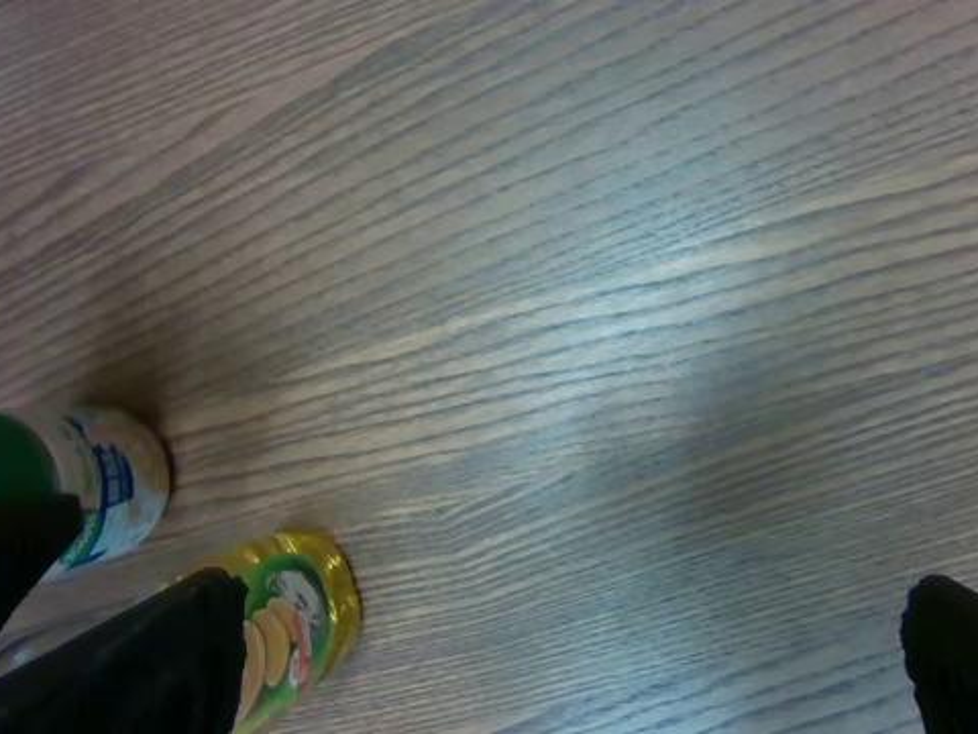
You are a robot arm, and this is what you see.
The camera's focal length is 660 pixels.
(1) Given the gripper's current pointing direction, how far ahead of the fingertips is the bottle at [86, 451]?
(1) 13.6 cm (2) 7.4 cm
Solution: 1
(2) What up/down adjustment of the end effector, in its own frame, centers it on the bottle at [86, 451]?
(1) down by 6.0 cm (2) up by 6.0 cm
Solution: 1
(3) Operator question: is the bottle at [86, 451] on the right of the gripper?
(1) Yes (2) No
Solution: 2
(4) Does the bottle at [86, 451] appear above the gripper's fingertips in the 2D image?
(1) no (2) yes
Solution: 2
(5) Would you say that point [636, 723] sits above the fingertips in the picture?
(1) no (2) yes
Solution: 1
